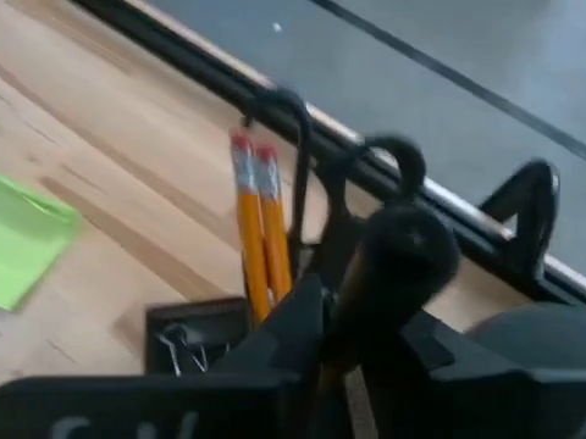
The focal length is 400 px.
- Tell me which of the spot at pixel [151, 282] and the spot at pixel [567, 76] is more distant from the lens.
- The spot at pixel [567, 76]
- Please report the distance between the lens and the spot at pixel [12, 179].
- 269 mm
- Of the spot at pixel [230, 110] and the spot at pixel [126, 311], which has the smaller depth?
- The spot at pixel [126, 311]
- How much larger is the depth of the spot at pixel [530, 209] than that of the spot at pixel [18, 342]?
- 37 mm
